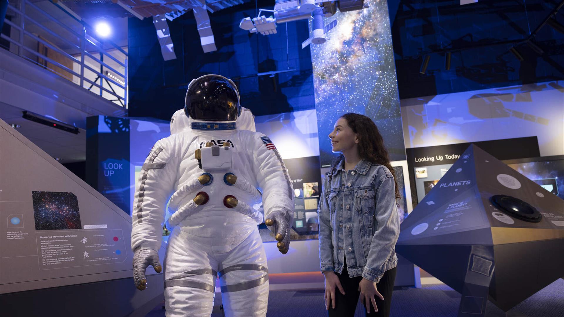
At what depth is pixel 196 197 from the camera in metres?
1.75

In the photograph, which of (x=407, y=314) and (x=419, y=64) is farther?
(x=419, y=64)

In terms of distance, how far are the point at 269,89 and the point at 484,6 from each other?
3.82m

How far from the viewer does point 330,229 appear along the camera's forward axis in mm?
1756

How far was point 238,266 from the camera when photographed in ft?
5.72

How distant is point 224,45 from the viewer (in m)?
6.91

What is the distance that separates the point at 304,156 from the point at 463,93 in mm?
2757

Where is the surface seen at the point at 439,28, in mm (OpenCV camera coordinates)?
(2607, -2158, 6398)

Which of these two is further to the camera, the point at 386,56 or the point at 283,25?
the point at 283,25

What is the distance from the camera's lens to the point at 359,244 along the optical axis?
5.21ft

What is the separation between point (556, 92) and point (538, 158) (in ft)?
4.38

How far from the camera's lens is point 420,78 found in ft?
20.7

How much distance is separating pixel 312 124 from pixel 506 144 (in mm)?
2989

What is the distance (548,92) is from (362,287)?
240 inches

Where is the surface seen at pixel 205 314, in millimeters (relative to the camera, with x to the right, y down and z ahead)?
(-323, 658, 1622)

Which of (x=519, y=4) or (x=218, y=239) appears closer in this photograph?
(x=218, y=239)

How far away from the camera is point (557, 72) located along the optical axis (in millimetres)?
5992

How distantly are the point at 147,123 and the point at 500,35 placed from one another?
5.80 m

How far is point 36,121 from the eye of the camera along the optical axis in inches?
215

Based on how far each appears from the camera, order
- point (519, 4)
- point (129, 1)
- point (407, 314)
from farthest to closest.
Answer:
point (519, 4), point (129, 1), point (407, 314)

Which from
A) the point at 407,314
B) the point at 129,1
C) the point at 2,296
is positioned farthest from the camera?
the point at 129,1

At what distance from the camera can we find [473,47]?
20.0 ft

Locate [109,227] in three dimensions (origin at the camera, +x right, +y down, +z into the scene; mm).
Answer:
(-898, 358, 2002)
